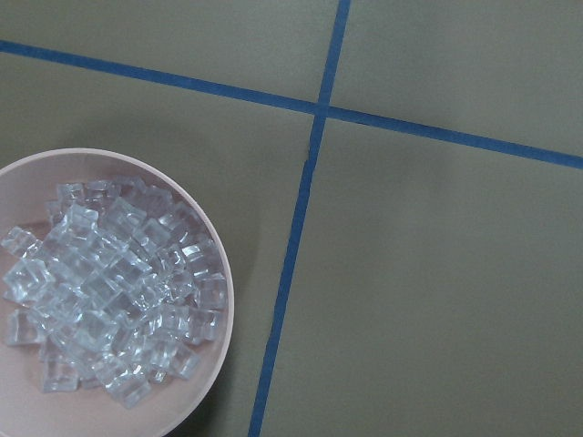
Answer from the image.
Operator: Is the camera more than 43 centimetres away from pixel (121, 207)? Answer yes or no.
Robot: no
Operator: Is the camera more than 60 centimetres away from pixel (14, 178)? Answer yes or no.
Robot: no
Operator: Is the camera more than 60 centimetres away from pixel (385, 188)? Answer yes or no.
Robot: no
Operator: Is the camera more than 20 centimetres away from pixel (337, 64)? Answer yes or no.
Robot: yes
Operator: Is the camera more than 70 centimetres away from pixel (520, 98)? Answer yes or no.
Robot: no
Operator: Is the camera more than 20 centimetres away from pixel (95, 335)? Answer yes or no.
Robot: yes
